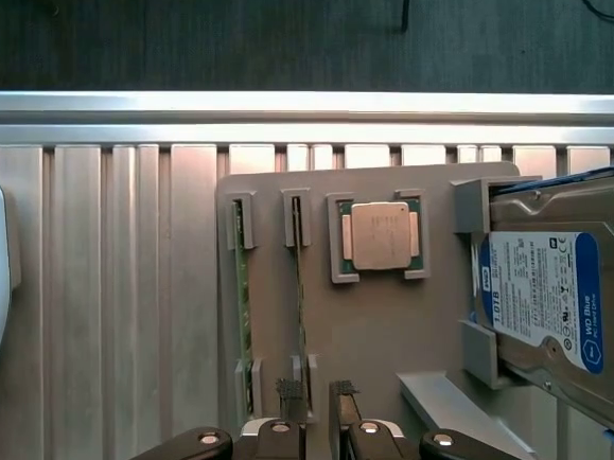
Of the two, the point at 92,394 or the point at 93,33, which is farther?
the point at 93,33

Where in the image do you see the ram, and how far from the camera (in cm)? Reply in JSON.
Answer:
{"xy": [300, 288], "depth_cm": 27.1}

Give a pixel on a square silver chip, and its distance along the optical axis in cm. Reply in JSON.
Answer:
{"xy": [379, 234], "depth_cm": 27.0}

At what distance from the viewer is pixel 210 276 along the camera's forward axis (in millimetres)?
286

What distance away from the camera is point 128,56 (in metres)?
1.107

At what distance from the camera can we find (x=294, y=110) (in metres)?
0.291

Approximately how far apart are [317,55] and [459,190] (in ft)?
3.236

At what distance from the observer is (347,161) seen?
29.2 cm

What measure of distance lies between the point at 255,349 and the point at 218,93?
0.581 feet

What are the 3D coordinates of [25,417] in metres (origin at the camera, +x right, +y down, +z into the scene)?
(-0.193, 0.129, 0.279)

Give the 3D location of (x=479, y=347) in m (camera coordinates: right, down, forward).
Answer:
(0.108, 0.074, 0.263)

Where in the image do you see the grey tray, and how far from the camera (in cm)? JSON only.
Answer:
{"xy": [384, 331], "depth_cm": 28.4}

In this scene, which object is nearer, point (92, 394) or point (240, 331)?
point (240, 331)

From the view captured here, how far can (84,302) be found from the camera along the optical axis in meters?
0.282

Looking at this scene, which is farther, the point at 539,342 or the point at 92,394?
the point at 92,394

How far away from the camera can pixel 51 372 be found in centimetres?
28.0

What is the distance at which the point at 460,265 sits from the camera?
288 mm

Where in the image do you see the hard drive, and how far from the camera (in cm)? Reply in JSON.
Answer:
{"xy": [553, 300], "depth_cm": 19.8}

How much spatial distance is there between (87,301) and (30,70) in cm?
110.4

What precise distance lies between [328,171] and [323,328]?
0.106 metres

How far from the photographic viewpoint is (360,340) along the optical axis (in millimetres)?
283
